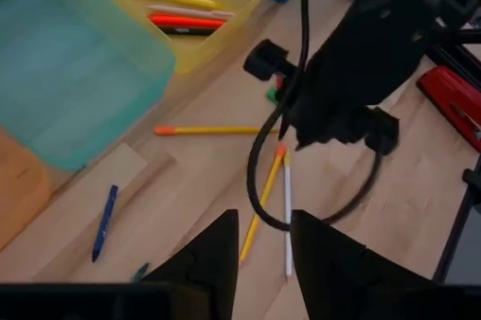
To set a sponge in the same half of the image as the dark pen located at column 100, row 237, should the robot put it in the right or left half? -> left
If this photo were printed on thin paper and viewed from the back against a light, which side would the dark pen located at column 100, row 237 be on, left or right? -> right
